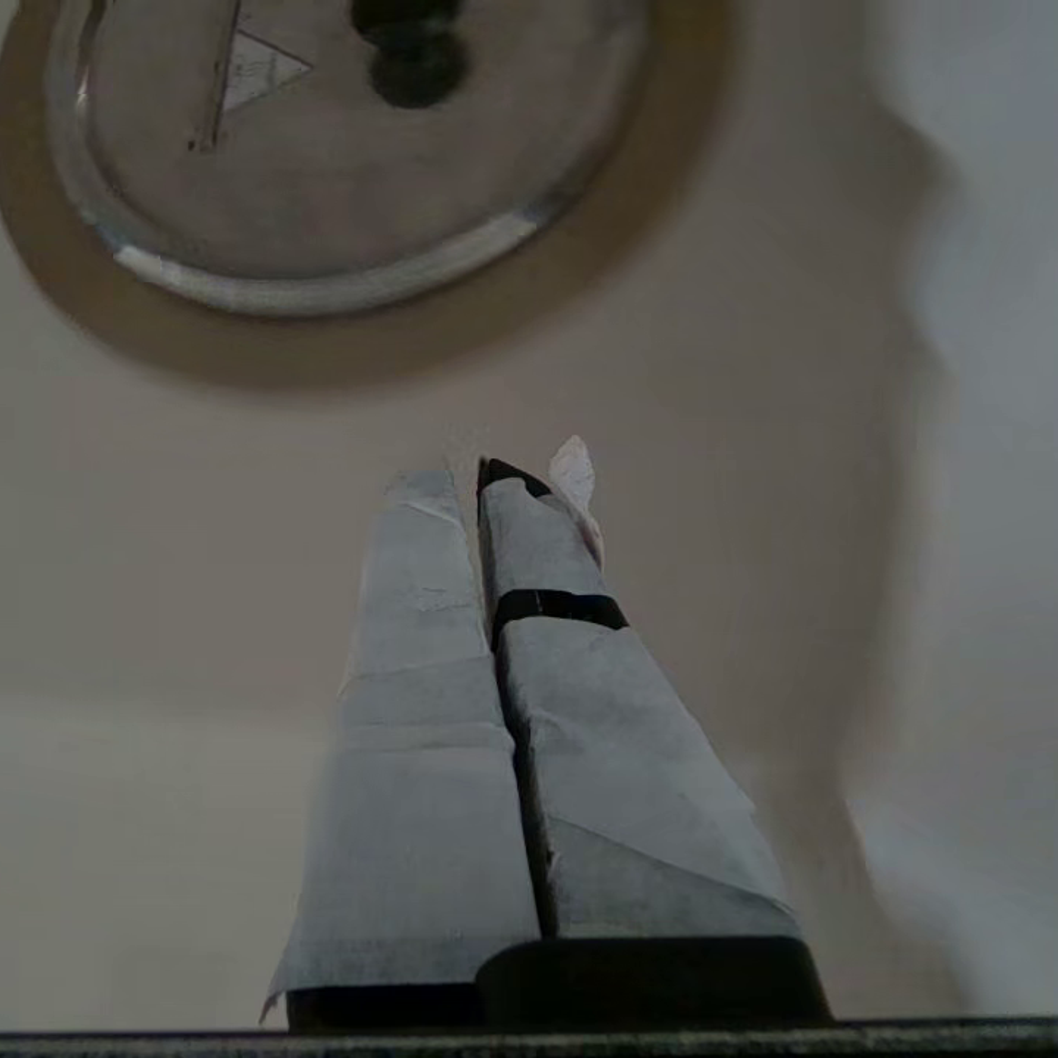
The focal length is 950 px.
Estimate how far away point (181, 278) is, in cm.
38.1
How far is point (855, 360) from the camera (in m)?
0.317
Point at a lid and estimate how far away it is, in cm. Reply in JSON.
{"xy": [337, 193], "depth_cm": 37.6}
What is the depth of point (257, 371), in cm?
37.2
